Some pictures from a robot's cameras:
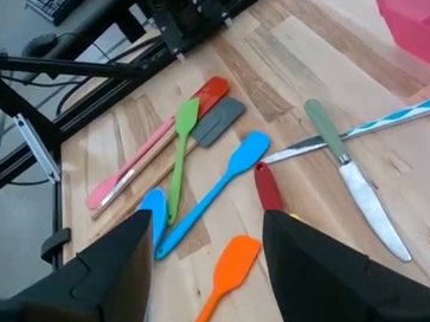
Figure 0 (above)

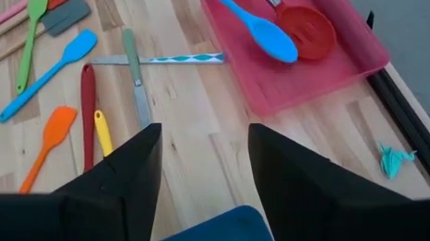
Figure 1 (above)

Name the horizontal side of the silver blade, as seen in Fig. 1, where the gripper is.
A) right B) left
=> A) right
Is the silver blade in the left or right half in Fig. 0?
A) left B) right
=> B) right
